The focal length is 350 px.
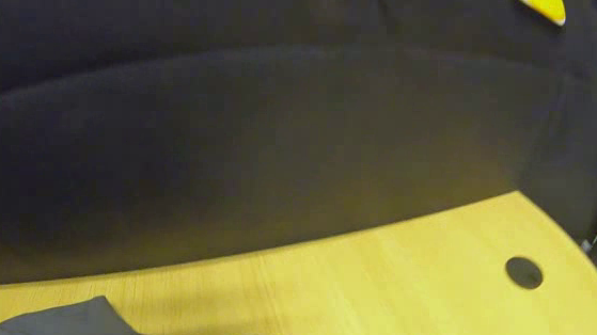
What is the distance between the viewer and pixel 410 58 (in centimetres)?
24.6

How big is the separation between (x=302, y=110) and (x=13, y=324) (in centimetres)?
35.0

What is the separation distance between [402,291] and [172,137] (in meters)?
0.268

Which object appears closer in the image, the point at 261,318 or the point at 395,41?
the point at 395,41

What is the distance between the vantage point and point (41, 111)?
0.159 m

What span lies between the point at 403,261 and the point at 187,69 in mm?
302

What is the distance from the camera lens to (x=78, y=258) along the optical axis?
0.870 feet

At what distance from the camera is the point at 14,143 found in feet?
0.534

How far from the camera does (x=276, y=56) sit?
20.5 cm

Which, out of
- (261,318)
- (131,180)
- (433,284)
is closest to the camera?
(131,180)

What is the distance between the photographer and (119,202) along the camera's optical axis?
23.4cm

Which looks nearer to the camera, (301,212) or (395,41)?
(395,41)

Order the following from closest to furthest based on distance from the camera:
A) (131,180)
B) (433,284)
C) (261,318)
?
(131,180) < (261,318) < (433,284)

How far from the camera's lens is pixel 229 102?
214mm

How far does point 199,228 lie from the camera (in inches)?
11.48

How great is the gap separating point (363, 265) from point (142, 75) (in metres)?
0.291

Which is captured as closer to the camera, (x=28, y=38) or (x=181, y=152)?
(x=28, y=38)

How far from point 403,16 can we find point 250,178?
0.621ft

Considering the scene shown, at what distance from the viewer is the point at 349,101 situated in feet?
0.828

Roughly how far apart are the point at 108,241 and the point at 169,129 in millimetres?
144

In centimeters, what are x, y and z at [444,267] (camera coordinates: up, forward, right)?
(-11.1, 34.5, 17.4)

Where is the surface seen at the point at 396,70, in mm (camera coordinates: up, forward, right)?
(83, 250, 82)

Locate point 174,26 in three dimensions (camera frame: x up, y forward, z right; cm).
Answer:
(9.0, 16.6, -5.9)
